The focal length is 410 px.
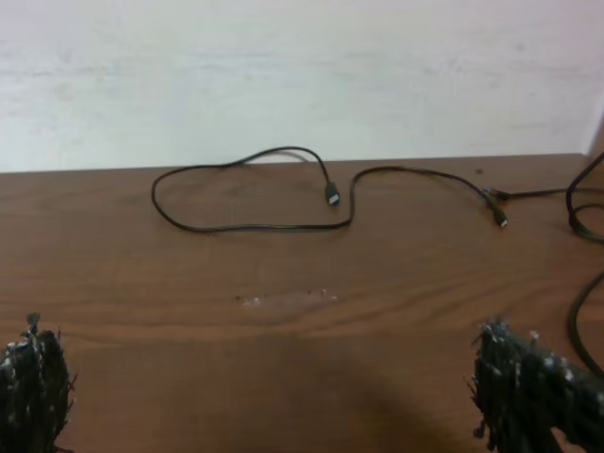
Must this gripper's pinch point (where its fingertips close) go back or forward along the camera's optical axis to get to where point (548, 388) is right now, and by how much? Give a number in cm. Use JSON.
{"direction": "back", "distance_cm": 2.1}

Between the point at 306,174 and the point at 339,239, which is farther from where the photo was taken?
the point at 306,174

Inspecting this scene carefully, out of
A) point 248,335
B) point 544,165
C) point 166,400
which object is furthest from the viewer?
point 544,165

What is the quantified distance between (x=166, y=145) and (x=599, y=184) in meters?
0.61

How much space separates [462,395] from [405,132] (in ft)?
1.40

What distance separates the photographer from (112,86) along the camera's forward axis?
1.696ft

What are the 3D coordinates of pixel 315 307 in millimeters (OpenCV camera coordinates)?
(10, 69, 350)

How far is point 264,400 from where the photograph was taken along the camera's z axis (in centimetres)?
27.2

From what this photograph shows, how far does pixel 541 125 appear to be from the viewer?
0.66 metres

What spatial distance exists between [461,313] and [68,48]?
53.7cm

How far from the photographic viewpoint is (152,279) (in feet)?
1.23

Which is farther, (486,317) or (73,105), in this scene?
(73,105)

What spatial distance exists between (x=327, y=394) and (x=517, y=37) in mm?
556

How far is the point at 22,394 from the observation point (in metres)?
0.07

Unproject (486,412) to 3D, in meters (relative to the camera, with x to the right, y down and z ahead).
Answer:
(0.039, 0.040, 0.091)

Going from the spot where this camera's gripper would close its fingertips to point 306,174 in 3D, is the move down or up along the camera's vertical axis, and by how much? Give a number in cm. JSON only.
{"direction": "up", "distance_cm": 10.8}

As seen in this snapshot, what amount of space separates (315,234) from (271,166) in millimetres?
185

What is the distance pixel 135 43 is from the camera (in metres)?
0.50

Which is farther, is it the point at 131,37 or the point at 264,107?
the point at 264,107

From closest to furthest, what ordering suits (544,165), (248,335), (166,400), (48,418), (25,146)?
1. (48,418)
2. (166,400)
3. (248,335)
4. (25,146)
5. (544,165)

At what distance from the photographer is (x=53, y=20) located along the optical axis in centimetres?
46.9

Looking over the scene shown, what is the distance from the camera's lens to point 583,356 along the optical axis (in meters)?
0.33

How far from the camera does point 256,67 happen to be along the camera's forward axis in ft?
1.76

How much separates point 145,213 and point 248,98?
0.697ft

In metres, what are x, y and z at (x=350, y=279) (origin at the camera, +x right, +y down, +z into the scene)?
(0.044, 0.049, 0.383)

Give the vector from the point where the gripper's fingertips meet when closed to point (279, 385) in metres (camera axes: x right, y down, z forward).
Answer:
(-0.007, 0.076, 0.188)

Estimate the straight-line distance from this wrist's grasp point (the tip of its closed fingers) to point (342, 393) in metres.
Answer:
0.20
